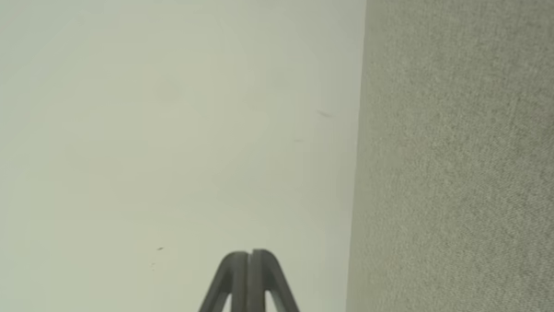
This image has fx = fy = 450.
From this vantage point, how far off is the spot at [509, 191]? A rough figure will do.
Close to 20 centimetres.

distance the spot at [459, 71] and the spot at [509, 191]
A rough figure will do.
It comes to 7 centimetres.

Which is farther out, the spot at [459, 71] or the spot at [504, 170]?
The spot at [459, 71] sits farther back.

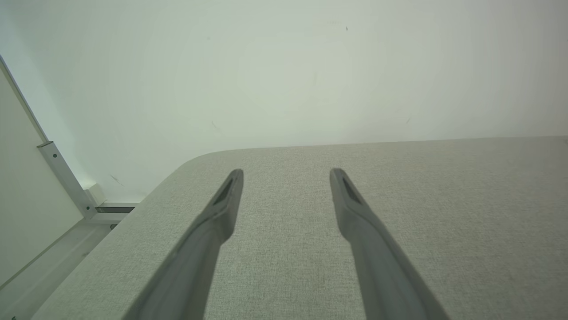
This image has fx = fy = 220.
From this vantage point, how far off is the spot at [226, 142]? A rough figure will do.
Close to 72 centimetres.

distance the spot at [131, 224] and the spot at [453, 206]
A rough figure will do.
It comes to 47 centimetres.

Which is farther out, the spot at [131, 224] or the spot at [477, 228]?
The spot at [131, 224] sits farther back.

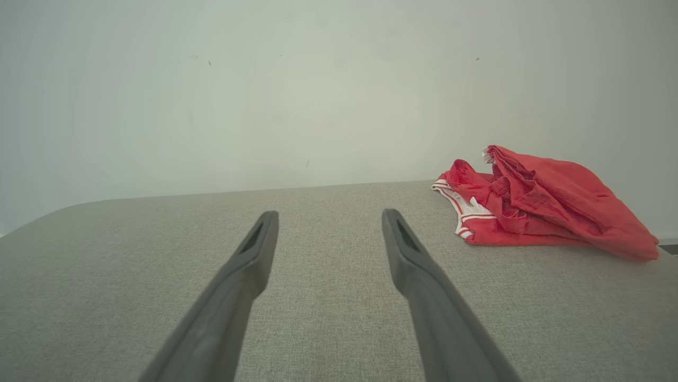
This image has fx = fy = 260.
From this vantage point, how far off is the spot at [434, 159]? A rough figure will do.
Close to 64 centimetres.

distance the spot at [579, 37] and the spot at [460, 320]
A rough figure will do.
It comes to 75 centimetres.

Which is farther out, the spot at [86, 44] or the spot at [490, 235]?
The spot at [86, 44] sits farther back.

